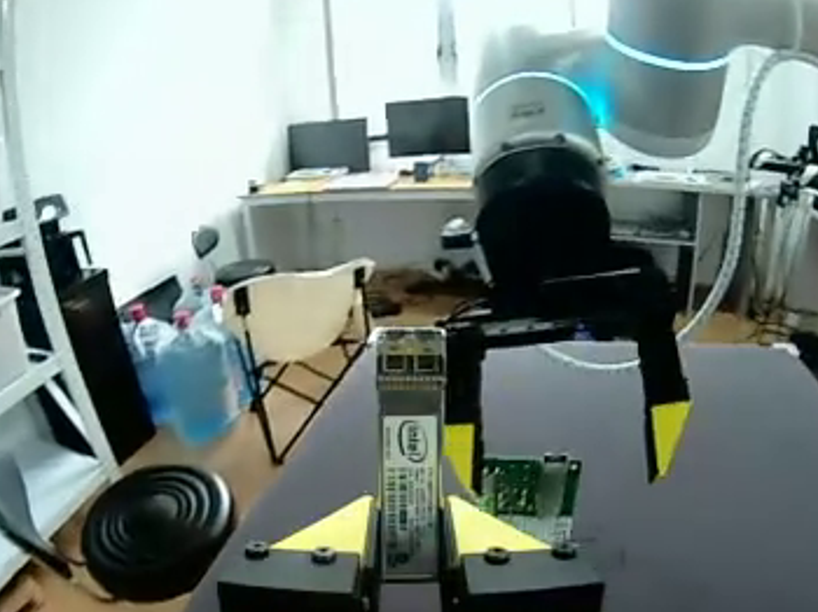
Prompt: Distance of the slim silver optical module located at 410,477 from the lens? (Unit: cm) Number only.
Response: 10.0

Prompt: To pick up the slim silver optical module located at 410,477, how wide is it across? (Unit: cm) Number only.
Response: 1.3

